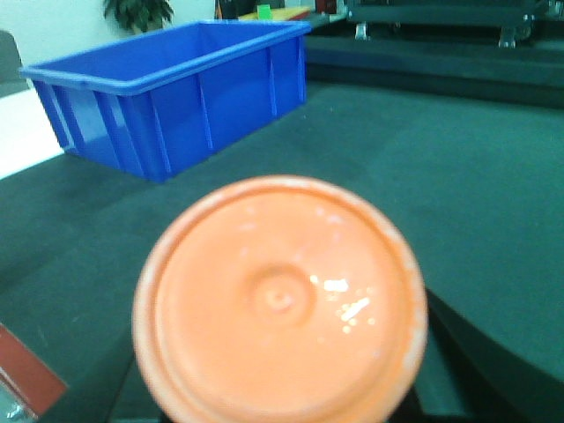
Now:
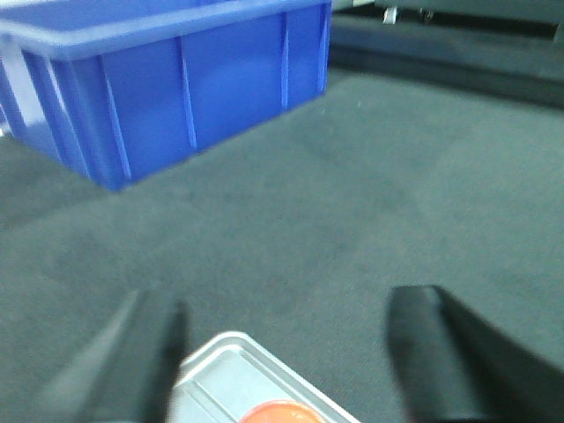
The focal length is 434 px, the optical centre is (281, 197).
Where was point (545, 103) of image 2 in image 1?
[473, 96]
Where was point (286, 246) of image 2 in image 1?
hidden
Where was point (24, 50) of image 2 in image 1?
[95, 91]
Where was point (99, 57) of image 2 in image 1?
[148, 92]
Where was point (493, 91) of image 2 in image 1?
[435, 90]
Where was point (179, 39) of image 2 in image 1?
[197, 74]
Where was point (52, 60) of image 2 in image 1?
[118, 96]
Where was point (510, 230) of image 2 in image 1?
[429, 183]
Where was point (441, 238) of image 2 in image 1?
[383, 192]
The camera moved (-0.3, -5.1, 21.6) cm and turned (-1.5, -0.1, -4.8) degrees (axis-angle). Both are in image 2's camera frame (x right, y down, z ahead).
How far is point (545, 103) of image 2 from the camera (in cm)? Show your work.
In image 1: (473, 96)
Lens distortion: small
With the camera's turn undone = (473, 96) rotated by (1.5, 0.1, 4.8) degrees = (483, 100)
Disparity in x = 483 - 545 = -62 px
Pixels from centre = 483 - 281 = 202 px
Depth = (focal length * move right - pixels from centre * move ahead) / disparity = (434 * (-0.3) - 202 * 21.6) / (-62) = (-130.2 - 4363.2) / (-62) = -4493.4 / (-62) = 72.5 cm
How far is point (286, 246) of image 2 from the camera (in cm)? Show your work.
In image 1: hidden, so can't triangulate
Estimated depth ≈ 41.4 cm
